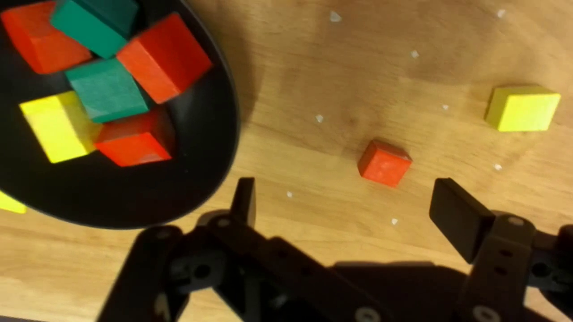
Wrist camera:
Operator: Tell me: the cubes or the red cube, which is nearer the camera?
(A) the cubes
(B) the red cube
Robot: (A)
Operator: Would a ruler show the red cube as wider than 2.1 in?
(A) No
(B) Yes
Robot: (A)
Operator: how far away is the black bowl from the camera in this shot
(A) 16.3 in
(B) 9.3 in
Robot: (B)
